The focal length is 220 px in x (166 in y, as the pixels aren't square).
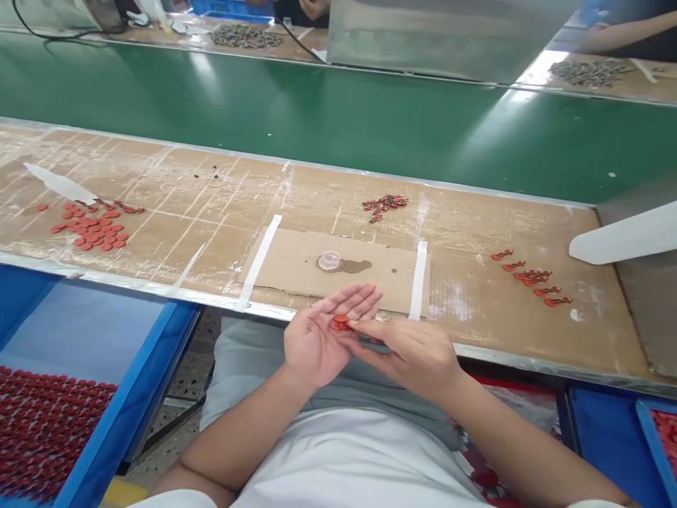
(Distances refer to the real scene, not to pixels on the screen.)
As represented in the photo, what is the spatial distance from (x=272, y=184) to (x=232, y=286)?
0.936 ft

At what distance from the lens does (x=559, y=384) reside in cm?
58.1

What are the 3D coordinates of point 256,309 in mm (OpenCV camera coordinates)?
(-128, 115, 325)

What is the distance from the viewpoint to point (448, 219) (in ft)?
1.52

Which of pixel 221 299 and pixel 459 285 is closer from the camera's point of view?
pixel 221 299

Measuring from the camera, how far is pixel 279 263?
1.170 ft

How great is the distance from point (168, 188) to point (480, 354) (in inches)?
26.20

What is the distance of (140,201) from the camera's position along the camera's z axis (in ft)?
1.30

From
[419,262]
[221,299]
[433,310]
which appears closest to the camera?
[221,299]

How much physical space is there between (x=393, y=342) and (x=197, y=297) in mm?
295

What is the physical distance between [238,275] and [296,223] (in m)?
0.16

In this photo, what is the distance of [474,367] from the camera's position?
867 mm

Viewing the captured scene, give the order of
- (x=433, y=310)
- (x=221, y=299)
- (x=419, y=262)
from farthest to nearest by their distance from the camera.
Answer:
(x=419, y=262)
(x=433, y=310)
(x=221, y=299)

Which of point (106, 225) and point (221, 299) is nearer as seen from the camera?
point (221, 299)

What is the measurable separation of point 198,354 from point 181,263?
917 mm

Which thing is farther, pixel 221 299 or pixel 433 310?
pixel 433 310

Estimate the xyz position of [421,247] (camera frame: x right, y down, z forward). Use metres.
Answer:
(0.146, -0.016, 0.419)

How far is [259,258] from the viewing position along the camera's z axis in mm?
357

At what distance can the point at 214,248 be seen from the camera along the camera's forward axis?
0.36 meters

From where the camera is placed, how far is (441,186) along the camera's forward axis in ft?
1.68

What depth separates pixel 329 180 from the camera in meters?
0.47

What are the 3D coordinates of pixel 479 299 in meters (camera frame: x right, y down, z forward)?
(0.223, 0.098, 0.385)

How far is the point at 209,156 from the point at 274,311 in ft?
1.54
